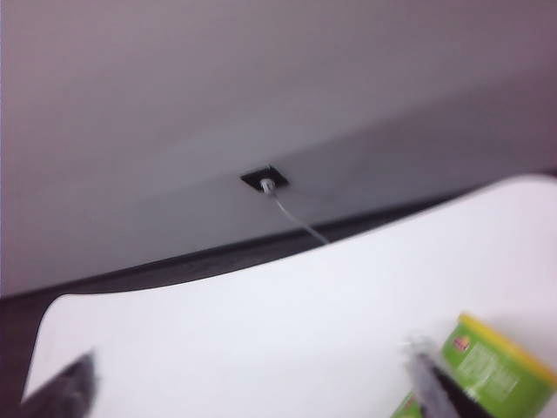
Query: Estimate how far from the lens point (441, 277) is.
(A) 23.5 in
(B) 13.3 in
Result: B
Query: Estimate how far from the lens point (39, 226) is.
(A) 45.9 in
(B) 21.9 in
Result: A
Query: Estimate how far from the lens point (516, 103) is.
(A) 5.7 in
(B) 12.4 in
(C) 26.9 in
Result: C
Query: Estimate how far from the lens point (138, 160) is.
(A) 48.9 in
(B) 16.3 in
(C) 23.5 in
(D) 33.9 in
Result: D
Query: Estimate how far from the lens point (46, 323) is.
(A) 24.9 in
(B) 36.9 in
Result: A
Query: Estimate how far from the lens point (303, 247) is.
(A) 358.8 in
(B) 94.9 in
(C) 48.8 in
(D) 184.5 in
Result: C
